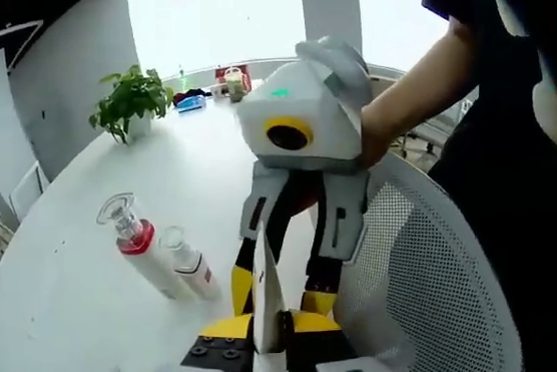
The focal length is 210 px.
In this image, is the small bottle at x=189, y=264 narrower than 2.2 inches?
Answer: Yes.
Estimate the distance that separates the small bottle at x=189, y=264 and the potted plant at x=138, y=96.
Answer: That's roughly 31.4 inches.
